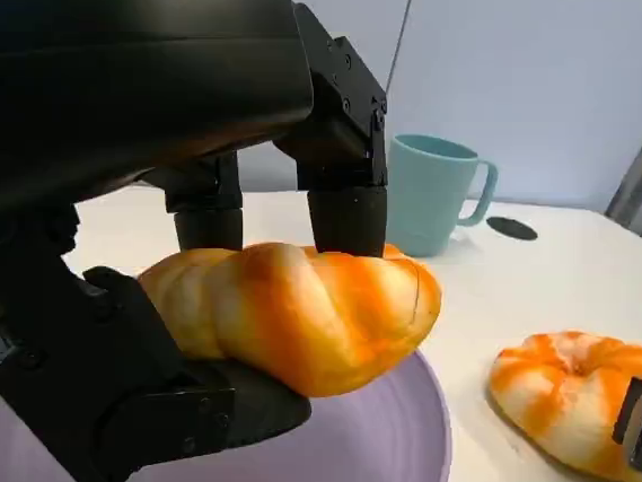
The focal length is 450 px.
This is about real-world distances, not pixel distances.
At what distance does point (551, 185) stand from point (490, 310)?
0.280 meters

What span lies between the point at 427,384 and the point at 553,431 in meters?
0.063

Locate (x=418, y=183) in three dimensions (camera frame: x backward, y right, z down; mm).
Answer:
(-331, 72, -43)

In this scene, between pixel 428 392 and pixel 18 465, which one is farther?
pixel 428 392

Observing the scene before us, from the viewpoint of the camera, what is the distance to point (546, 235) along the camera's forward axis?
0.439 metres

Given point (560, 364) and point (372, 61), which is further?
point (372, 61)

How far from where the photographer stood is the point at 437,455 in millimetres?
182

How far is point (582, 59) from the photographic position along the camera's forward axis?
1.456ft

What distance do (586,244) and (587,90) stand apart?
0.166 meters

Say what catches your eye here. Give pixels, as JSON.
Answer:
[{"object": "bread", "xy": [301, 309]}]

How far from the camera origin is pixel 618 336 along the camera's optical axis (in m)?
0.309

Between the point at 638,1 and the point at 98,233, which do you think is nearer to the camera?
the point at 98,233

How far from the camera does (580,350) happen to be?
0.245m

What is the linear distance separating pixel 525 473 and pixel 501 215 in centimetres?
30.7

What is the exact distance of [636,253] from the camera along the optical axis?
0.435m

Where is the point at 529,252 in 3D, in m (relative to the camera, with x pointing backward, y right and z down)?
(-0.400, 0.188, 0.010)

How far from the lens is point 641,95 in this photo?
469mm

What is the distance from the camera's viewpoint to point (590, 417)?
0.200 metres
